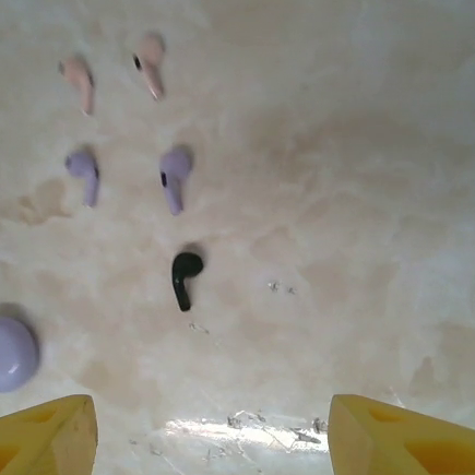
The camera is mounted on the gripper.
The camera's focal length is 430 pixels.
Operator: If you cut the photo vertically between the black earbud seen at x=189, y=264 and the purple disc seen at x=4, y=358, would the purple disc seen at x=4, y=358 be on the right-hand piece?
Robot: no
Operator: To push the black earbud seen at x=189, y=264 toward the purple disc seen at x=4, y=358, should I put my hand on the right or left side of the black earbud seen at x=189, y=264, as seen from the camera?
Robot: right
